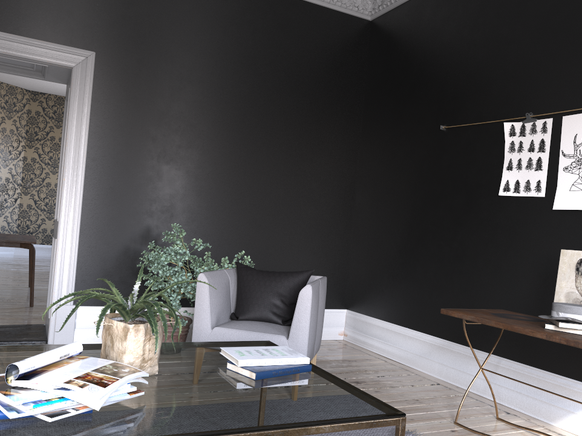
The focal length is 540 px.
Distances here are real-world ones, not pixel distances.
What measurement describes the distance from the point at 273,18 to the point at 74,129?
2.25 m

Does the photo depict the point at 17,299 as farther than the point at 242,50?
Yes

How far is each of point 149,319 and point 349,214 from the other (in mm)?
4164

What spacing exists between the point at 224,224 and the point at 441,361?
7.73 feet

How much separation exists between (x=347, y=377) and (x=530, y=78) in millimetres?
2673

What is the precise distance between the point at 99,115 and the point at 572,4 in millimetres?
3790

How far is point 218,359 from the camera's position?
2.23 metres

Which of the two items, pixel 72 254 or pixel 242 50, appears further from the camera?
pixel 242 50

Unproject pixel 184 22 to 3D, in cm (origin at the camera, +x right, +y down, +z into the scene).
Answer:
(-99, -182, 504)

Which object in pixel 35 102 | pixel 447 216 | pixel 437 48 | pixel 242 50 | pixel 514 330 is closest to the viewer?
pixel 514 330

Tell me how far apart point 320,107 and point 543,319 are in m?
3.25

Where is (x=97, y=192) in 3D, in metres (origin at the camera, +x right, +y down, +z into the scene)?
(-1.70, -0.22, 4.72)

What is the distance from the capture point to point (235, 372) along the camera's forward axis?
6.71 feet

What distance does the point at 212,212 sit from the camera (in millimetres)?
5178

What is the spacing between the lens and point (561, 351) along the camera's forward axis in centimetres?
352

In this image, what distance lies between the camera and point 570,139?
11.8 ft

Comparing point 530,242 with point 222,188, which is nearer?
point 530,242

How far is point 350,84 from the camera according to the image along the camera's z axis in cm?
586

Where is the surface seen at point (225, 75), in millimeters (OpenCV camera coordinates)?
(-635, -1381, 5221)

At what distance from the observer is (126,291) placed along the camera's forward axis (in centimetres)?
483

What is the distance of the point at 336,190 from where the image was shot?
579 cm

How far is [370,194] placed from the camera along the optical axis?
18.6 feet

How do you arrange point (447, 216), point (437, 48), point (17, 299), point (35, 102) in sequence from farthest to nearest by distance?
point (35, 102) → point (17, 299) → point (437, 48) → point (447, 216)
